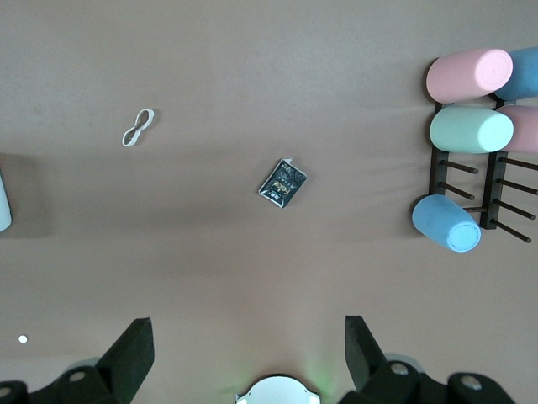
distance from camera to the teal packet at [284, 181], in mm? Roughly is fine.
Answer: Approximately 578 millimetres.
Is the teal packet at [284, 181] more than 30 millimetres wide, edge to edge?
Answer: Yes.
